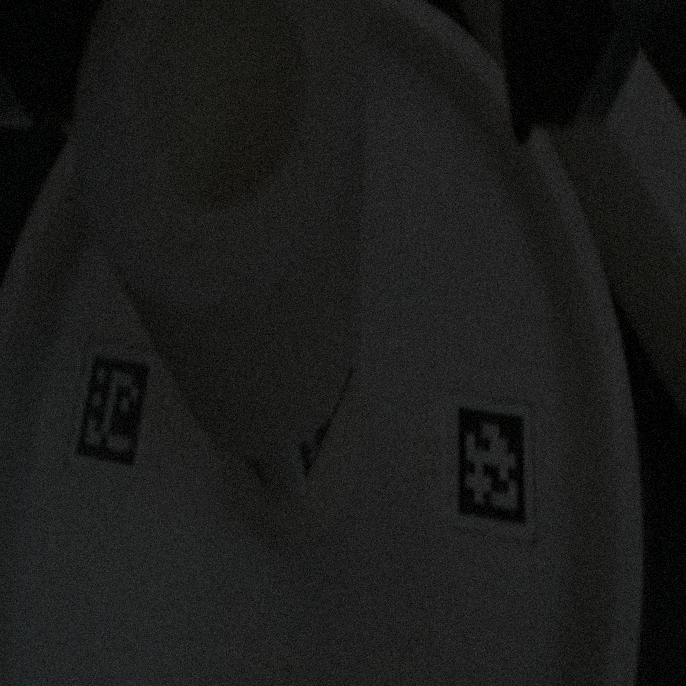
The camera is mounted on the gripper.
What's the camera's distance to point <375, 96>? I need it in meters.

0.186

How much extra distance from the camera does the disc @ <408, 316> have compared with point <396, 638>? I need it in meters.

0.022

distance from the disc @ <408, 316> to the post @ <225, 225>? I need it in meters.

0.106

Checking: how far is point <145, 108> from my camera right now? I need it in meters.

0.075

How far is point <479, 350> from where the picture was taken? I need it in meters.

0.161

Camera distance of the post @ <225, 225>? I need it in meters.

0.068

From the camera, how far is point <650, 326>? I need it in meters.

0.162

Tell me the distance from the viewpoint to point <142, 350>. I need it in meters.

0.169

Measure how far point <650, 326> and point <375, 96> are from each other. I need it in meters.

0.106

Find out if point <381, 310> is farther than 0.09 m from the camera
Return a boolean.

True

